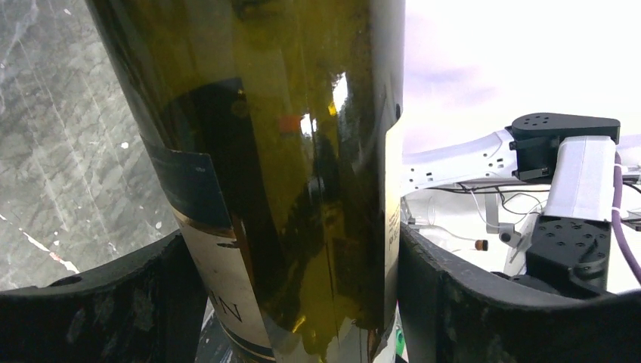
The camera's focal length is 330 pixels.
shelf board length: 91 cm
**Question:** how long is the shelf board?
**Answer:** the shelf board is 91 cm long.

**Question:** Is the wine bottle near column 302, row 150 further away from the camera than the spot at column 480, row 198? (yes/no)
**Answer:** No

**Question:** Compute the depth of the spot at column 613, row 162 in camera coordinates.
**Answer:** Around 38.0 cm

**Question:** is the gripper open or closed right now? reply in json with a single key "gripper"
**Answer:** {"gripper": "closed around an object"}

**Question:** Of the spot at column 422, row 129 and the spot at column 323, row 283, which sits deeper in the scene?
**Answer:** The spot at column 422, row 129

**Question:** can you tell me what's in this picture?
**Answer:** a wrist camera view of a green-brown glass bottle with a partly visible label held between dark gripper fingers, with a grey marbled surface on the left and a white and black robot arm on the right.

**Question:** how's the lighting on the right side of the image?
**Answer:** very bright, washed out

